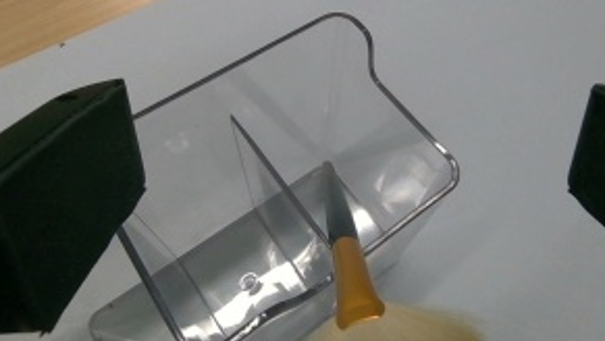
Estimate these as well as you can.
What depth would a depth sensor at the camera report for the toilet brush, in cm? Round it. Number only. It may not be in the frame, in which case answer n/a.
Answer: n/a
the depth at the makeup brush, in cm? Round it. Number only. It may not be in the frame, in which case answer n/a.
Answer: 9
